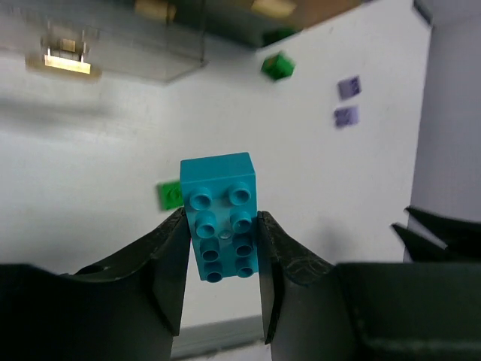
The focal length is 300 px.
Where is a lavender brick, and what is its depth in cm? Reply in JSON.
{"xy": [349, 86], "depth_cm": 52.2}
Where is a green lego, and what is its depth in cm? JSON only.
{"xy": [278, 67], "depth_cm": 40.3}
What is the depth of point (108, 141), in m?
0.308
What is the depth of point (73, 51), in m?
0.177
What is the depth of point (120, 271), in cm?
7.2
